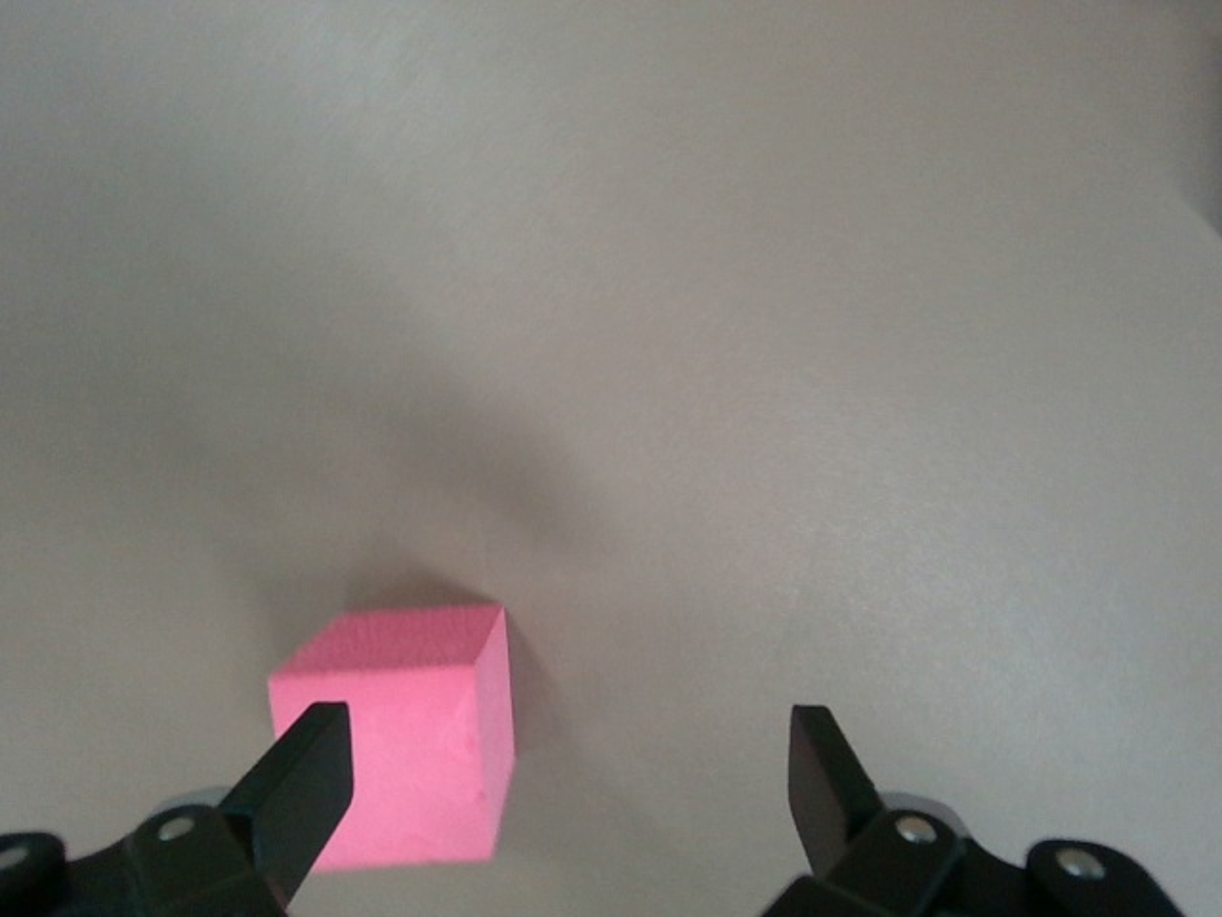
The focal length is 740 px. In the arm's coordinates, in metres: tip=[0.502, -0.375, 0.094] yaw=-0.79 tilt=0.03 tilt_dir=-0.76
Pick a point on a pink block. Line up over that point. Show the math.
Pink block: pixel (422, 673)
Where the gripper would land: (580, 615)
Offset right in the image ~ -0.044 m
Offset up in the image ~ 0.001 m
Image right, in the arm's axes = (cos(yaw), sin(yaw)) = (cos(-0.79), sin(-0.79)) = (0.704, -0.710)
Image up, in the arm's axes = (-sin(yaw), cos(yaw)) = (0.710, 0.704)
Move = offset right * image right + offset up * image up = -0.044 * (0.704, -0.710) + 0.001 * (0.710, 0.704) = (-0.030, 0.032) m
Target = tip + move = (0.502, -0.375) + (-0.030, 0.032) = (0.472, -0.343) m
Distance to move = sqrt((-0.030)**2 + 0.032**2) = 0.044 m
Lined up to begin with (within 0.02 m)? 0.044 >= 0.02, so no
